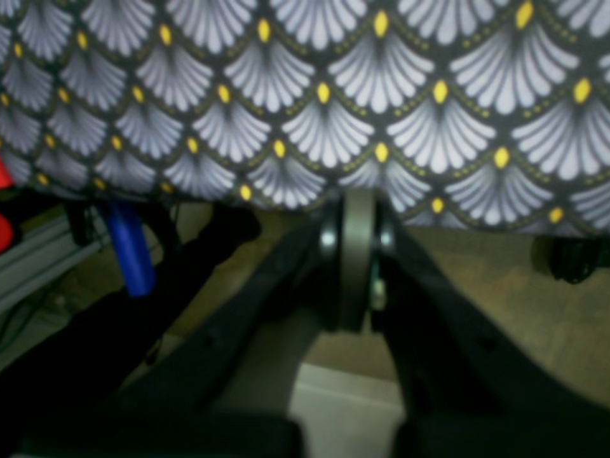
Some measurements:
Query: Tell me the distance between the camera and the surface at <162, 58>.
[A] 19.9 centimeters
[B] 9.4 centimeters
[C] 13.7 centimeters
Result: C
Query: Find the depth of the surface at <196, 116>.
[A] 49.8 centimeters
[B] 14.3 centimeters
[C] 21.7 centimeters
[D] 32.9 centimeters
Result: B
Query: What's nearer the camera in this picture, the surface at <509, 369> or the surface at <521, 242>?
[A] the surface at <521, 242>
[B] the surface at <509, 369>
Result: B
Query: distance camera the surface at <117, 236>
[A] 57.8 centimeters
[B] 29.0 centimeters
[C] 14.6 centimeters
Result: B
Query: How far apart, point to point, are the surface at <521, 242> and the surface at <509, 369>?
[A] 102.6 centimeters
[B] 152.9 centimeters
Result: A
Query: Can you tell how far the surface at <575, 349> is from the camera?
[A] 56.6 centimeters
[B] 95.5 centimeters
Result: B
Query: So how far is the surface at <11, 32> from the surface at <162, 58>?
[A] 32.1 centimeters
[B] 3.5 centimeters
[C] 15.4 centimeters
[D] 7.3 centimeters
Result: D
